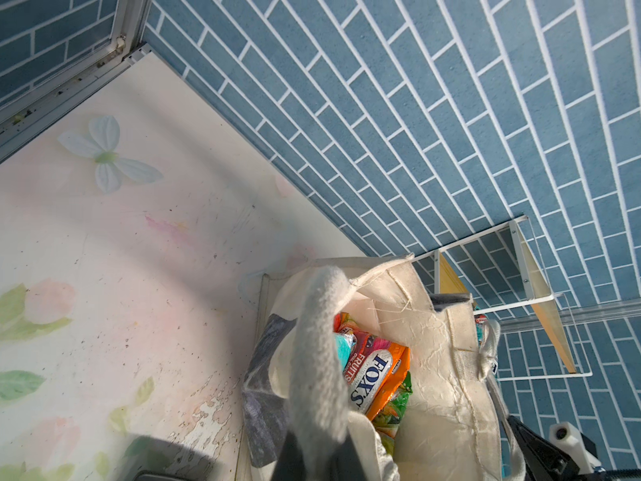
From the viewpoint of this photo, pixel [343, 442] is 6.6 cm away.
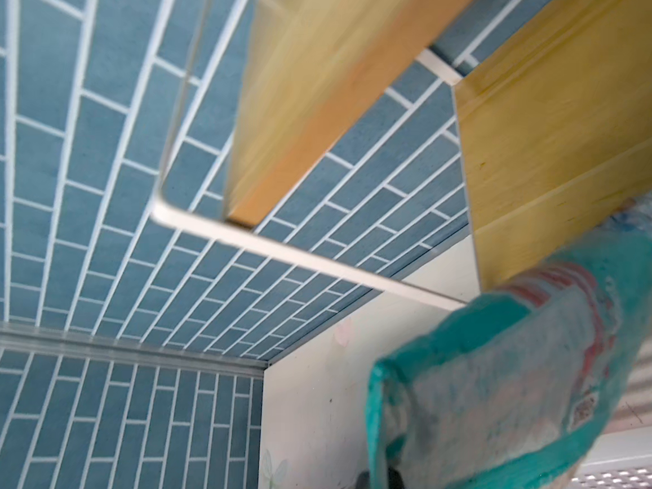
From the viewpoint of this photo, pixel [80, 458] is 70.9 cm away.
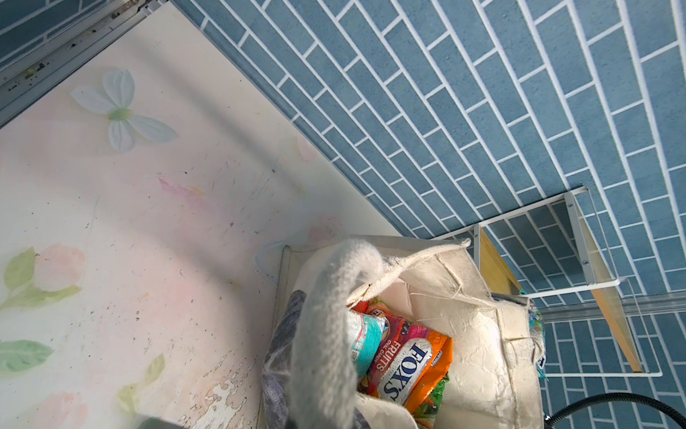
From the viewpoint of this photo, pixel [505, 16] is 44.0 cm away.
